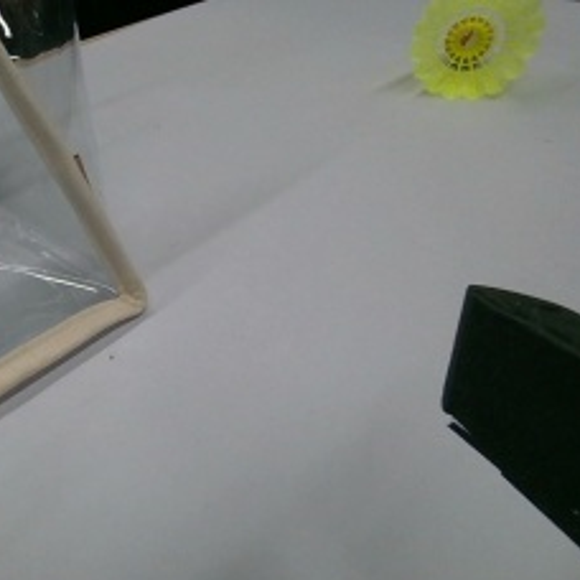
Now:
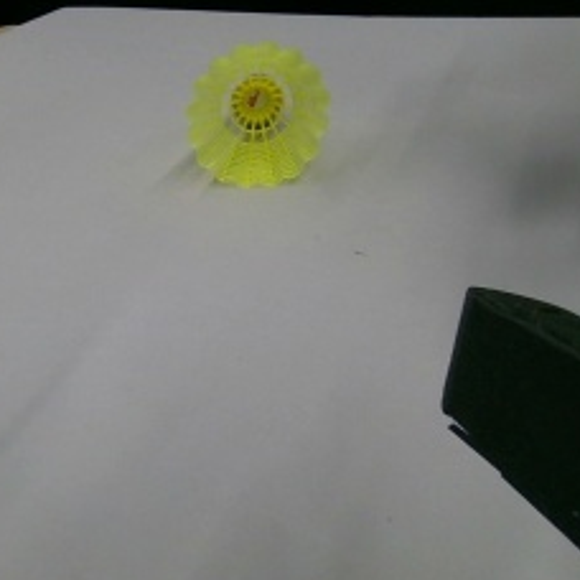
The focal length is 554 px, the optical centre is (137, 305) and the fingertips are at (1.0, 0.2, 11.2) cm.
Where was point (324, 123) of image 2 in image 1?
[534, 47]
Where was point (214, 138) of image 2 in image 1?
[430, 61]
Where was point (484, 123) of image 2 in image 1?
out of view
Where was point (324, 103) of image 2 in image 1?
[538, 29]
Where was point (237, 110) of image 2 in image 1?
[449, 46]
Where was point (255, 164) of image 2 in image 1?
[461, 83]
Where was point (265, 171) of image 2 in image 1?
[470, 88]
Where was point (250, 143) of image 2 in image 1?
[457, 72]
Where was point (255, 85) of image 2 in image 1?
[471, 25]
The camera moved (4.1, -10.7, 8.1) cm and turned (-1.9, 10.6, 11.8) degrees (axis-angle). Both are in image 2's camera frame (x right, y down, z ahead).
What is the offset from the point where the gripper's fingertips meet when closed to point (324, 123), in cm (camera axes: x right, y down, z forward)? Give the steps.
In image 1: (534, 47)
Lens distortion: small
With the camera's turn undone = (534, 47) rotated by (1.9, -10.6, -11.8) degrees = (346, -10)
Parallax in y = -10 − 123 = -133 px
Pixels from centre = -10 − 305 = -315 px
Depth = (focal length × move down − pixels from centre × move ahead) / parallax = (554 × (-10.7) − (-315) × 8.1) / (-133) = (-5927.8 − (-2551.5)) / (-133) = -3376.3 / (-133) = 25.4 cm
Right of the camera = (x − centre x) × depth / focal length = (324 − 137) × 25.4 / 554 = 8.6 cm
Down from the camera = (y − centre y) × depth / focal length = (123 − 305) × 25.4 / 554 = -8.3 cm
Offset = (right, down, depth) − fingertips = (8.6, -8.3, 25.4) − (1.0, 0.2, 11.2) = (7.6, -8.5, 14.2) cm
Is that point where the fingertips would close? no
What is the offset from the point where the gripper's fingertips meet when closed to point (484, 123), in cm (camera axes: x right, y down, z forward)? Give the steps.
In image 1: out of view, so can't triangulate
Depth ≈ 28.6 cm
Right of the camera ≈ 18.1 cm
Down from the camera ≈ -9.5 cm
Offset = (right, down, depth) − fingertips = (18.1, -9.5, 28.6) − (1.0, 0.2, 11.2) = (17.1, -9.7, 17.4) cm
Is that point where the fingertips would close? no
